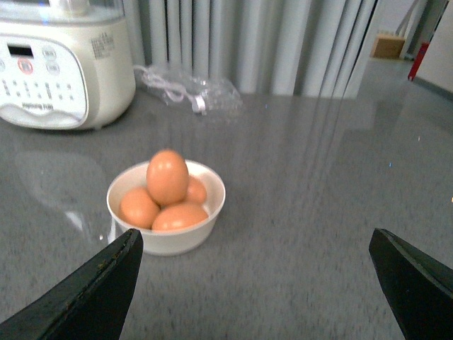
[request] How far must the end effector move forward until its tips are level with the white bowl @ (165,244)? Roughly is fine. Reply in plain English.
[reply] 11 cm more.
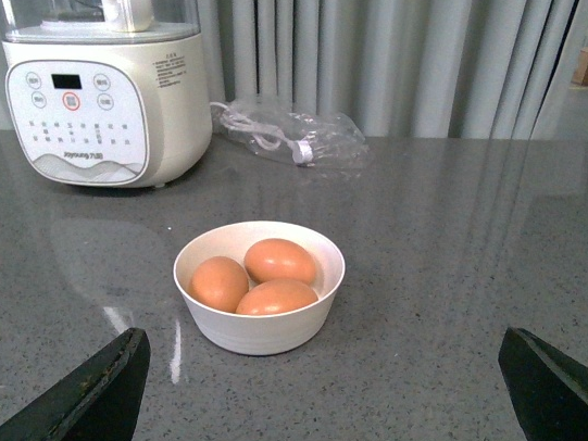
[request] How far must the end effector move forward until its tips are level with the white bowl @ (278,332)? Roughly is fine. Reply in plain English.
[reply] 13 cm more.
